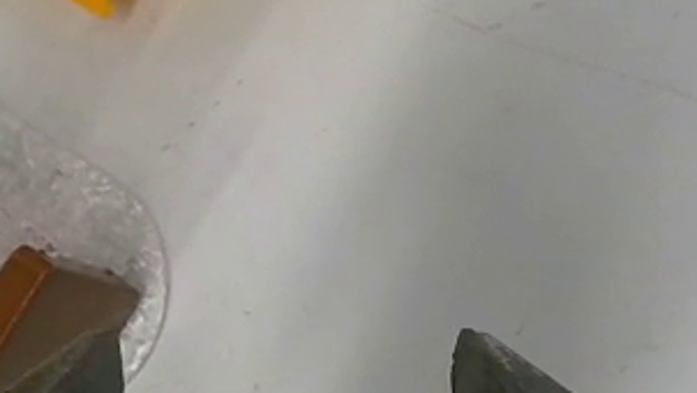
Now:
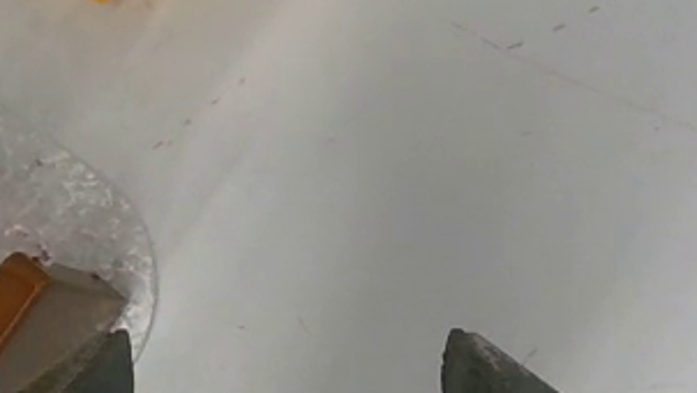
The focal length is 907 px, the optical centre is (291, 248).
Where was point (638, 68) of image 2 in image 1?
[617, 37]
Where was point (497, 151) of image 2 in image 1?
[483, 128]
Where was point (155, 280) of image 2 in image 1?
[167, 274]
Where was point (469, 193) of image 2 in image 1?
[458, 170]
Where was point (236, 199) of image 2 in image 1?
[239, 193]
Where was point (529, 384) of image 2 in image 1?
on the gripper
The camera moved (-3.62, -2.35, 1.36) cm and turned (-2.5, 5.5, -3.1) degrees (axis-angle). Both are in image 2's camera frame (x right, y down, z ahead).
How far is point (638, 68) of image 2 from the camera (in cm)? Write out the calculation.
In image 1: (617, 37)
Lens distortion: small
Without the rotation = (617, 37) rotated by (2.5, -5.5, 3.1) degrees = (536, 17)
Shift in x = 536 - 638 = -102 px
Pixels from centre = 536 - 291 = 245 px
Depth = (focal length * move right - pixels from centre * move ahead) / shift = (907 * (-3.62) - 245 * 1.36) / (-102) = (-3283.34 - 333.2) / (-102) = -3616.54 / (-102) = 35.5 cm
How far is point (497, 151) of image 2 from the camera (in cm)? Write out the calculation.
In image 1: (483, 128)
Lens distortion: small
Without the rotation = (483, 128) rotated by (2.5, -5.5, 3.1) degrees = (402, 98)
Shift in x = 402 - 497 = -95 px
Pixels from centre = 402 - 291 = 111 px
Depth = (focal length * move right - pixels from centre * move ahead) / shift = (907 * (-3.62) - 111 * 1.36) / (-95) = (-3283.34 - 150.96) / (-95) = -3434.3 / (-95) = 36.2 cm
